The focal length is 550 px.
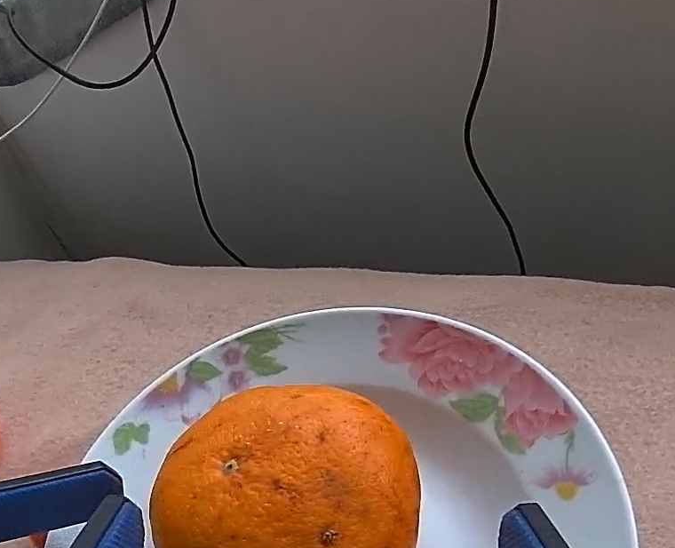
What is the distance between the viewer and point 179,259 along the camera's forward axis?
0.526 metres

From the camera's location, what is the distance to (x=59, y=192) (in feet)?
1.745

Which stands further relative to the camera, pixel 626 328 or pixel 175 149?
pixel 175 149

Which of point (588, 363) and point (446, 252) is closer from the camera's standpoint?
point (588, 363)

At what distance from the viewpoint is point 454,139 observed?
34.8cm

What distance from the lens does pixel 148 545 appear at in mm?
159

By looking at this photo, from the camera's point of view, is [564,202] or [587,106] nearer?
[587,106]

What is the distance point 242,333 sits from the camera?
7.91 inches

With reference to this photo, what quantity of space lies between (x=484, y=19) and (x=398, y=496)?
0.902 ft

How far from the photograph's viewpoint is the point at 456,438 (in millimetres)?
166

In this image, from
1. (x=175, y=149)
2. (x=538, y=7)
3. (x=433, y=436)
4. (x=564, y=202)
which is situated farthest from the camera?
(x=175, y=149)

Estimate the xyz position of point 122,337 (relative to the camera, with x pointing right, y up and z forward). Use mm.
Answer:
(-113, -31, 270)

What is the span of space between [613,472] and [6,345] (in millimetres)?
328

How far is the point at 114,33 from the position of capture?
1.223ft

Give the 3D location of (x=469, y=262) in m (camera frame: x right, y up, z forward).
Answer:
(0.099, 0.010, 0.406)

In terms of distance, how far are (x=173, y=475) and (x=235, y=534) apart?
0.026 m

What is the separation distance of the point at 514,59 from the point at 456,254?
158mm

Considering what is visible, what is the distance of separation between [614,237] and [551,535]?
310mm

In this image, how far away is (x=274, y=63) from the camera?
1.159 feet

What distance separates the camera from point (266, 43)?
344 millimetres

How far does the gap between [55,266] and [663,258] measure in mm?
432

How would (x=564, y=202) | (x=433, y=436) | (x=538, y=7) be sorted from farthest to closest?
(x=564, y=202) > (x=538, y=7) > (x=433, y=436)

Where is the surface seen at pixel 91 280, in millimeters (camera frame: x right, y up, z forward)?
(-155, 0, 322)
